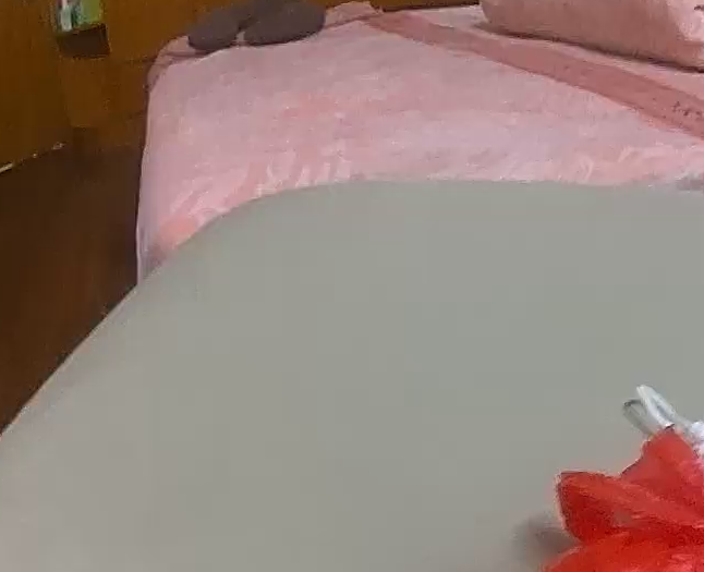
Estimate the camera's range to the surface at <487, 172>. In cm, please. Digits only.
60.7
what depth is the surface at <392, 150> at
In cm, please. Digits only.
67.8
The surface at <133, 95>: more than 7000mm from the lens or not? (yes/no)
No
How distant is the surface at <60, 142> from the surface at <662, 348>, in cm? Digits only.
352.3
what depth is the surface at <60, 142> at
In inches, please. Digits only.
127.1
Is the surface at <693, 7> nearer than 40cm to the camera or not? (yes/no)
No
